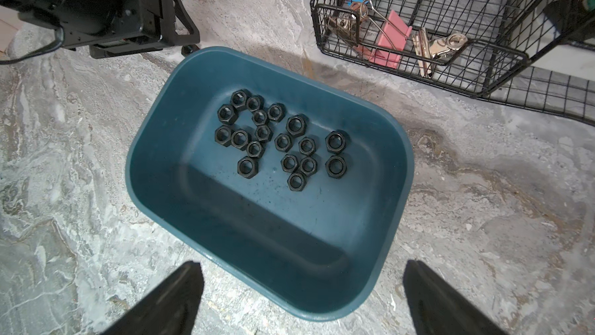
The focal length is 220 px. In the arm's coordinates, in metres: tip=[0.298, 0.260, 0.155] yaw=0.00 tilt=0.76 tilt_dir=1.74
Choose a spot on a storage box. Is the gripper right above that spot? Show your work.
Storage box: pixel (154, 162)
Spot straight below the gripper: (329, 239)
Error right in the picture ≈ -0.180 m
Error up in the picture ≈ 0.071 m
Picture right, in the arm's axes = (cos(yaw), sin(yaw)) = (cos(0.00), sin(0.00)) = (1.000, 0.000)
Picture up, in the arm's axes = (-sin(yaw), cos(yaw)) = (0.000, 1.000)
Move = error right * picture right + error up * picture up = -0.180 * (1.000, 0.000) + 0.071 * (0.000, 1.000) = (-0.180, 0.071) m
Target = tip + move = (0.298, 0.260) + (-0.180, 0.071) = (0.118, 0.331) m
Distance to move = sqrt((-0.180)^2 + 0.071^2) = 0.193 m
Lined up (within 0.02 m)? 0.193 >= 0.02, so no
